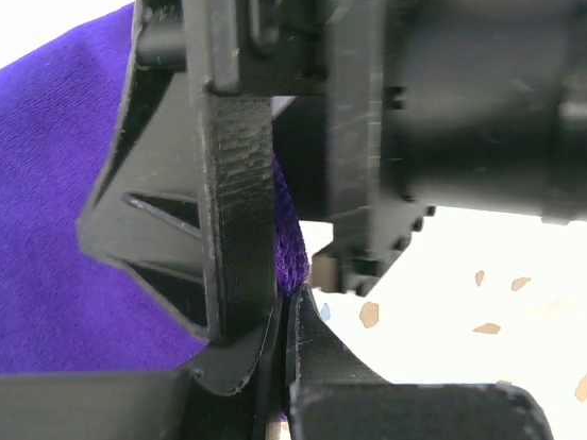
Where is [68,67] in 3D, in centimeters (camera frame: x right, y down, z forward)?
(-9.0, -6.1, 16.9)

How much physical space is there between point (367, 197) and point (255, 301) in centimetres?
3.7

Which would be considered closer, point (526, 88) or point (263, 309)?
point (526, 88)

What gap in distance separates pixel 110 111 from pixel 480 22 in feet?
0.479

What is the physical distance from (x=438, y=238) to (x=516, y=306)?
2.53 inches

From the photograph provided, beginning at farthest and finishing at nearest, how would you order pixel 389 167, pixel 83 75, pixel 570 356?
pixel 570 356
pixel 83 75
pixel 389 167

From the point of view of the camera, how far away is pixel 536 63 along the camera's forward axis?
7.3cm

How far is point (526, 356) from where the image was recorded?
23.4 centimetres

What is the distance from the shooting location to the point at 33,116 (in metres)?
0.171

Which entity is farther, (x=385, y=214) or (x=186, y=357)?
(x=186, y=357)

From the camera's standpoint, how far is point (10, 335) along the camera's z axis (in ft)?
0.625

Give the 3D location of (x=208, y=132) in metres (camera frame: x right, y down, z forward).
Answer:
(-0.015, -0.016, 0.076)

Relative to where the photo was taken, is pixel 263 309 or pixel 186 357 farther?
pixel 186 357

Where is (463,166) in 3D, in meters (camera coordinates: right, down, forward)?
(0.036, -0.011, 0.086)

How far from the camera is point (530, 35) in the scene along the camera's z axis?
2.87 inches

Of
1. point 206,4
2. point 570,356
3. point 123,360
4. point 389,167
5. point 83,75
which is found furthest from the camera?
point 570,356

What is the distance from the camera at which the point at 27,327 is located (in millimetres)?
191

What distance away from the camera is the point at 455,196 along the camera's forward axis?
0.094 meters

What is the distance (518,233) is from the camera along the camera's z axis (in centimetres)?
22.1

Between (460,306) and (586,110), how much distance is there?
0.568 ft

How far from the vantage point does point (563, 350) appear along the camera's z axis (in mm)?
236

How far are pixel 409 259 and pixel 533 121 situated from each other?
14.8cm

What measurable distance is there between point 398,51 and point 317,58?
0.017 meters
